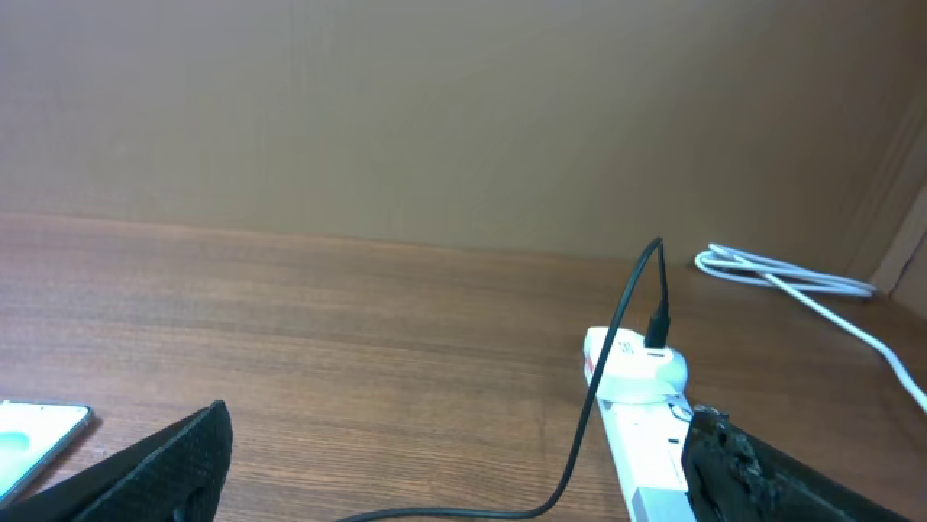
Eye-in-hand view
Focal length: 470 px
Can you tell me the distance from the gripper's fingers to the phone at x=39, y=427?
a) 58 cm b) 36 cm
b

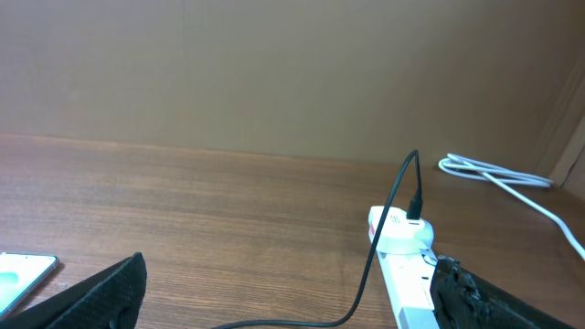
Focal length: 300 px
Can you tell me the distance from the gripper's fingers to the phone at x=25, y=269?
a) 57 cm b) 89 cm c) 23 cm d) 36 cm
d

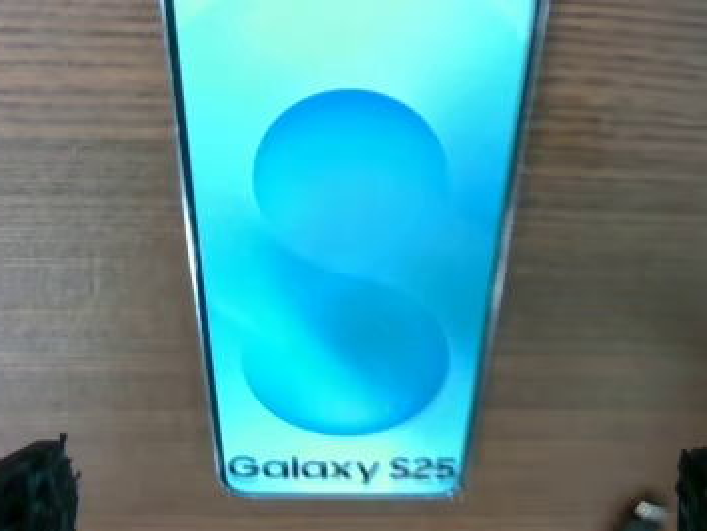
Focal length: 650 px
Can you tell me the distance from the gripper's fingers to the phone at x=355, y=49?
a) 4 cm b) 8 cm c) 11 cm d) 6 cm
b

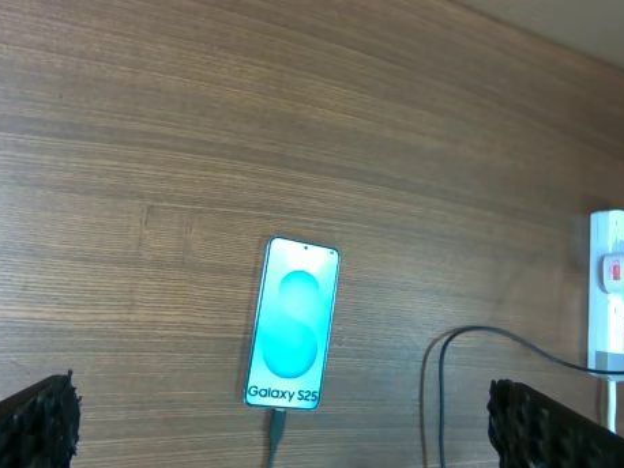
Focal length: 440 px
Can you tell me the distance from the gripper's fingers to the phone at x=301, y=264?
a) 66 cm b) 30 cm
b

